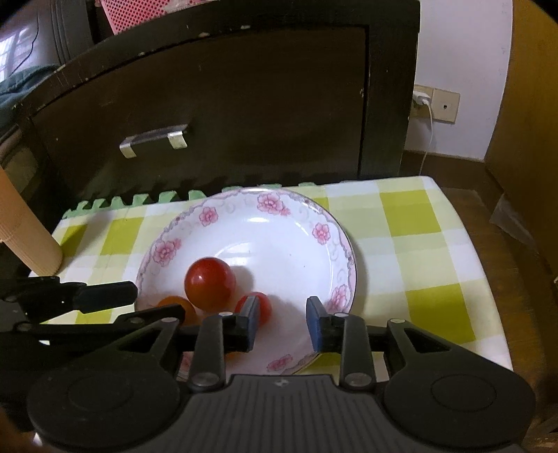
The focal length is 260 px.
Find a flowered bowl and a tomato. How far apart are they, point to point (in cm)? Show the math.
Flowered bowl: pixel (283, 247), depth ≈ 23.6 cm
Tomato: pixel (210, 282), depth ≈ 18.4 cm
Difference across the image ≈ 5.9 cm
Depth difference = 23.6 − 18.4 = 5.2 cm
Straight-line distance = √(difference across the image² + depth difference²) = √(5.9² + 5.2²) = 7.9 cm
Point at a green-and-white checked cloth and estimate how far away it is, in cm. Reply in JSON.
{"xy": [419, 269], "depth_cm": 21.0}
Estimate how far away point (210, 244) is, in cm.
24.8
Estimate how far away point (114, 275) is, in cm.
25.1
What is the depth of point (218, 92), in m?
0.220
